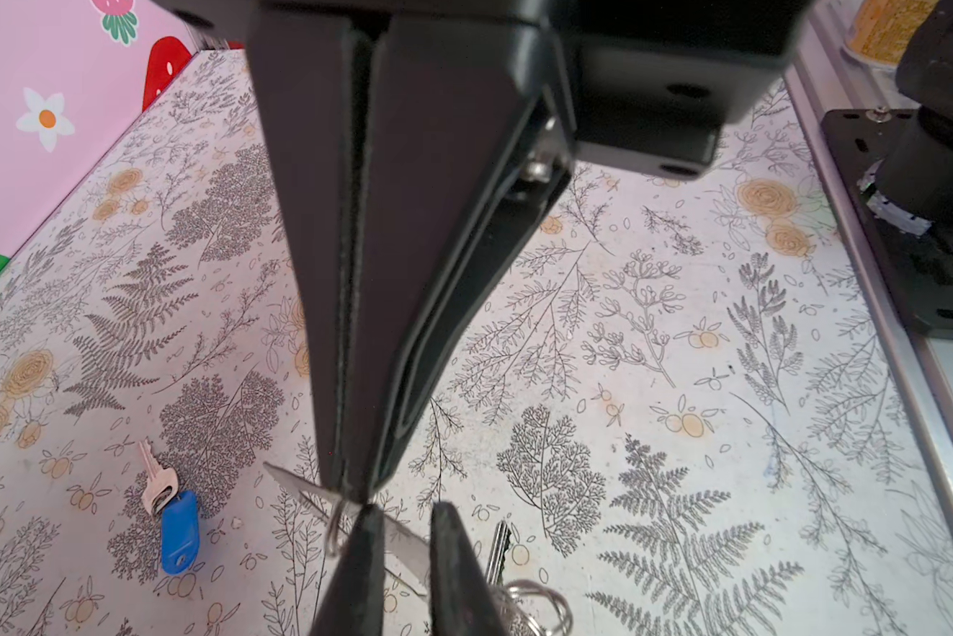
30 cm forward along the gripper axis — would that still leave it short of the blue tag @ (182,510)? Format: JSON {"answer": false}
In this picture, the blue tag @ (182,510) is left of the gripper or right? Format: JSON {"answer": "left"}
